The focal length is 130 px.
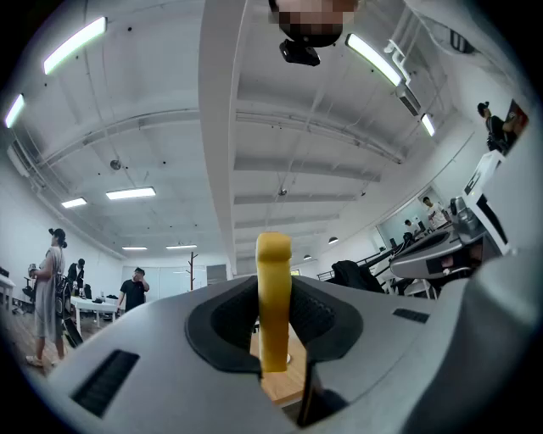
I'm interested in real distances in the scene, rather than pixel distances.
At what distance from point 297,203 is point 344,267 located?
148.54 inches

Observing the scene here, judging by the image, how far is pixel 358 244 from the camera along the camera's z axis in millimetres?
6589

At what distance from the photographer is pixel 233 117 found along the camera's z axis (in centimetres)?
174.5

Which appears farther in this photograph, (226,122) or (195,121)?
(195,121)

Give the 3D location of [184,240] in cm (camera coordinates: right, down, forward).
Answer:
(-416.4, 118.8, 543.9)

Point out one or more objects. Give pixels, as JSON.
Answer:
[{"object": "bread", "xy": [274, 297]}]

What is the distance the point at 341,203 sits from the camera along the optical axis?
575.1 centimetres

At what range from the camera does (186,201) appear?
342.9cm

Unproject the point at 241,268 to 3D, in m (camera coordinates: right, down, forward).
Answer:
(-1.805, 3.206, 7.362)

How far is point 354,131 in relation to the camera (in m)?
2.347

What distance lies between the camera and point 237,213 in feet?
15.178

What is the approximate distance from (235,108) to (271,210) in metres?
3.636

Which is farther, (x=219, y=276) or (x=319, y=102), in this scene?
(x=219, y=276)

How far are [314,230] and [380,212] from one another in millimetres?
3900

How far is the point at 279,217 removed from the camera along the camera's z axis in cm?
556.1

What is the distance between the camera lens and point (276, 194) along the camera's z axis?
14.093 feet

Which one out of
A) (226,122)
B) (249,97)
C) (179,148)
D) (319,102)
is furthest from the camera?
(179,148)

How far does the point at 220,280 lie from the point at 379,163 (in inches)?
322.56
